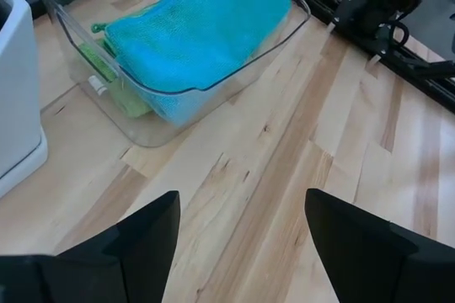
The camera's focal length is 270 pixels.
Would lining up on the turquoise towel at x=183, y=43 mean heading right?
No

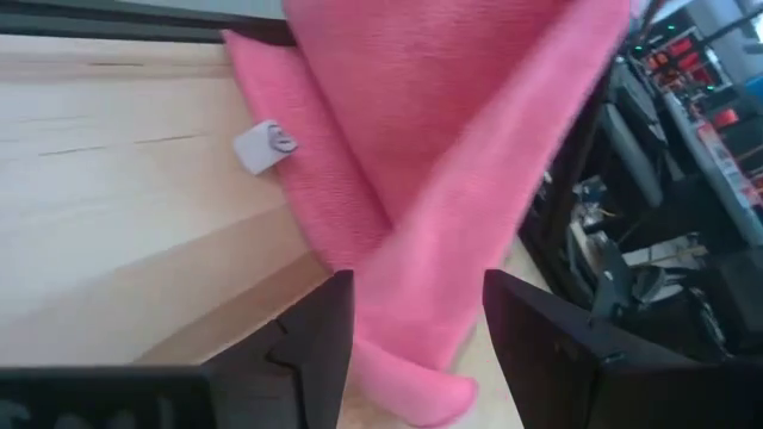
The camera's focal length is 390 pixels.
Would lining up on the small white tag mean heading right?
No

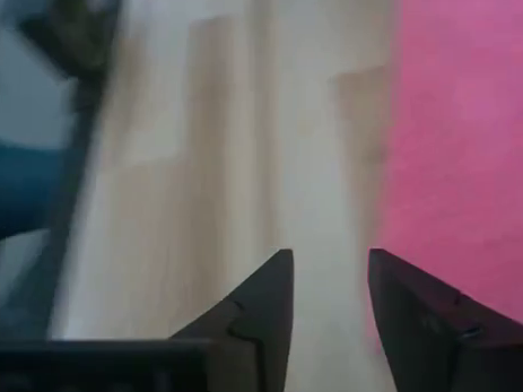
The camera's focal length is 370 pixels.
Would lining up on the pink towel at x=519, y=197 mean heading right?
Yes

